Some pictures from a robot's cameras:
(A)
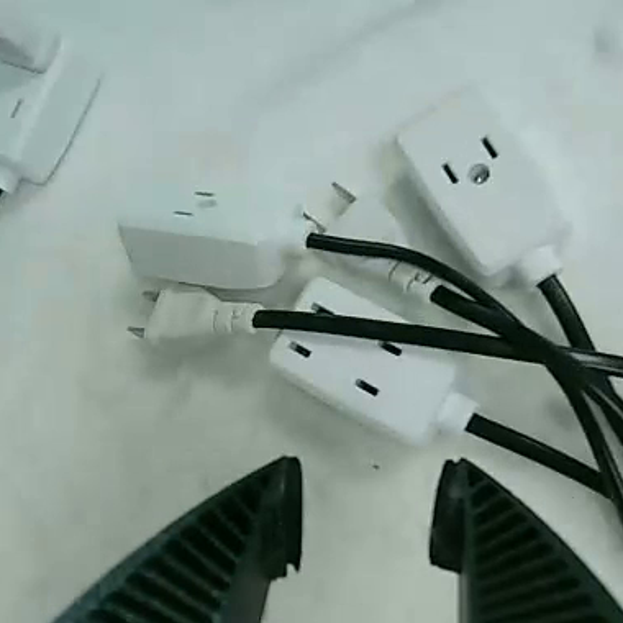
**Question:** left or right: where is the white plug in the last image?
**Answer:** Right.

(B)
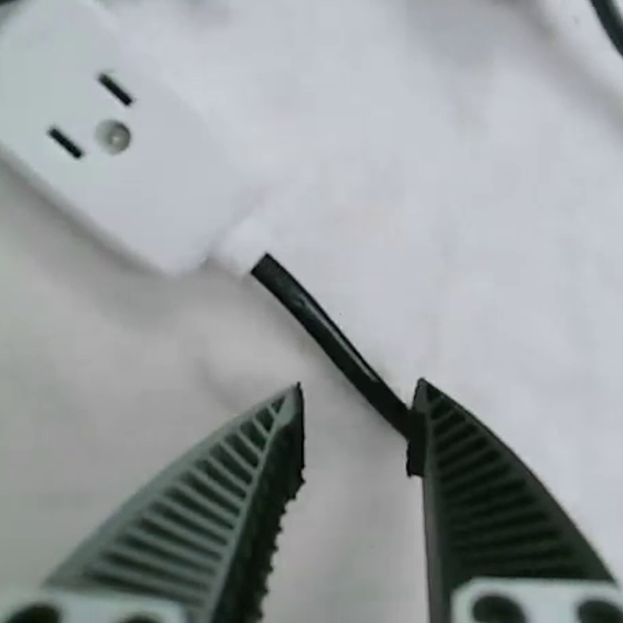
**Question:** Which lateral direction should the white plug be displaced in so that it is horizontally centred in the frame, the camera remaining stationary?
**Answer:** Right.

